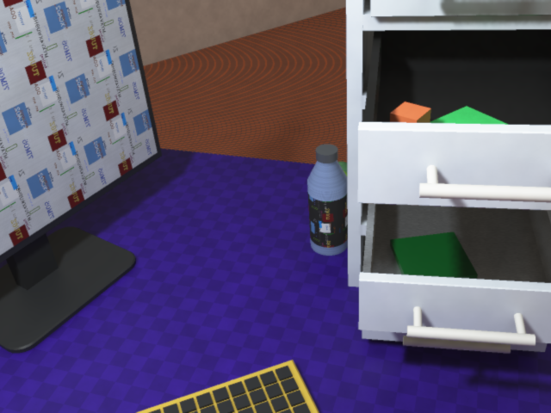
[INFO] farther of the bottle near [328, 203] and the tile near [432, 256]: bottle
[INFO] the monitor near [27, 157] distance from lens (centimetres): 80.1
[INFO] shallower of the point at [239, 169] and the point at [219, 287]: point at [219, 287]
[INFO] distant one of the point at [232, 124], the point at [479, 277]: point at [232, 124]
